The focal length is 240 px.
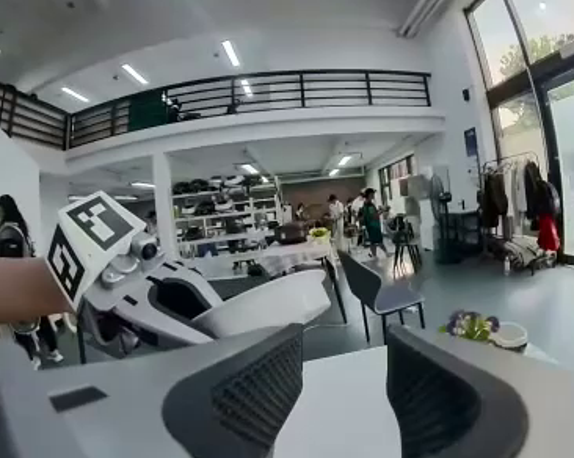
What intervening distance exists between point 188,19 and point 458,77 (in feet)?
17.537

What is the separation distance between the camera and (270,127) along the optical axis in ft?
13.013

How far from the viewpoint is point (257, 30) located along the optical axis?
3927 millimetres

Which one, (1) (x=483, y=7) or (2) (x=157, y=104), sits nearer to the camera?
(1) (x=483, y=7)

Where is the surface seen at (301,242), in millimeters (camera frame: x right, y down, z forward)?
(159, 146, 2603)

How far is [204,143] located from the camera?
411.2 centimetres

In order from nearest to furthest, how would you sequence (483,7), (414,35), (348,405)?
1. (348,405)
2. (483,7)
3. (414,35)

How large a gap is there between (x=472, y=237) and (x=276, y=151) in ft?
14.514

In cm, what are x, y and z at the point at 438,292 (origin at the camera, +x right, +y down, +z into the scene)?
(168.1, 76.5, 230.4)

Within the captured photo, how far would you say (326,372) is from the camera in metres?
0.525

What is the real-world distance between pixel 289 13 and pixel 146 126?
358.9cm

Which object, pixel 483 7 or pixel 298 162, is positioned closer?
pixel 483 7

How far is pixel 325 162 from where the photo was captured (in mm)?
5609

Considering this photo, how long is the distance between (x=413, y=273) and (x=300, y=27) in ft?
16.577

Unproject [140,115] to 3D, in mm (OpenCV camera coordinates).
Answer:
(-3075, -2202, 4366)

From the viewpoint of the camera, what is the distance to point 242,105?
418.5cm

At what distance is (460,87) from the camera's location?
291.1 centimetres

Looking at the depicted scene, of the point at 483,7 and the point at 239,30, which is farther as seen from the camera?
the point at 239,30

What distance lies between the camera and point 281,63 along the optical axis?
403.6cm

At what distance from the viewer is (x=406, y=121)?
3762 mm

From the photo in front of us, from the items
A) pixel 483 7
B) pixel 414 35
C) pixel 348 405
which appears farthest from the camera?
pixel 414 35

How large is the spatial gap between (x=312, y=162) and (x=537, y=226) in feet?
15.495

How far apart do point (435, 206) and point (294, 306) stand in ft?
13.183
